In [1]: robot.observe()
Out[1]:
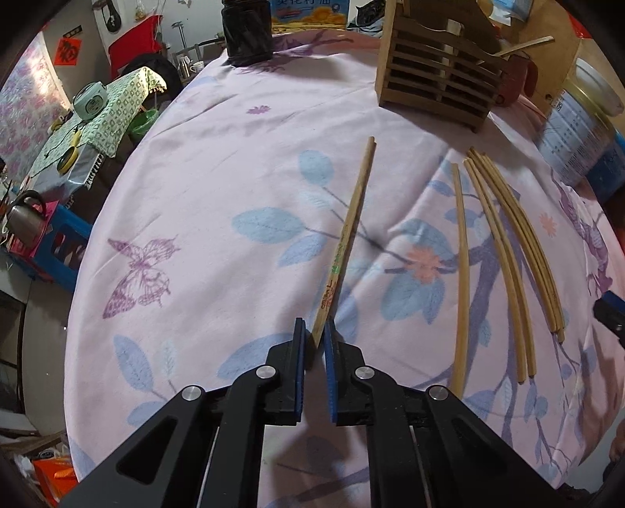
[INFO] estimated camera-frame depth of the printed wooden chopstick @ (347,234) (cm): 15.4
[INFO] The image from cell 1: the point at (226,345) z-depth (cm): 12.3
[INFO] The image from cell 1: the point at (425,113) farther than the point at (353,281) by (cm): 8.7
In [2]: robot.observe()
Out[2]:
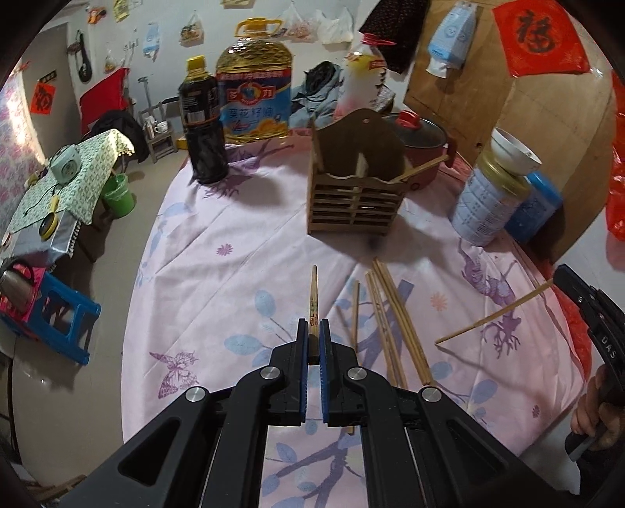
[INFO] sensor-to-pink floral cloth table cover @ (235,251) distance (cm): 36.2
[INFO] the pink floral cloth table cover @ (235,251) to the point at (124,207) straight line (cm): 160.7
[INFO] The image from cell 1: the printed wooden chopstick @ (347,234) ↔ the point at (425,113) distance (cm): 21.5
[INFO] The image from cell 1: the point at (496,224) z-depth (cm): 16.6
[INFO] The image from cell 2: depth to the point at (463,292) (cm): 36.3
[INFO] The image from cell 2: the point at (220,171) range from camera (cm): 44.6
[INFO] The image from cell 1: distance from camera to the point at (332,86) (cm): 24.4
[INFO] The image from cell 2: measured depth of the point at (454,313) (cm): 33.6
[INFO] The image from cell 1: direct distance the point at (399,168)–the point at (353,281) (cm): 11.1
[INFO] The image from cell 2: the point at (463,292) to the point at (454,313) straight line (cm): 5.4
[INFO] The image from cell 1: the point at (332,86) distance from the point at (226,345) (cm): 30.8
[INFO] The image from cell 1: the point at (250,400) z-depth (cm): 6.1
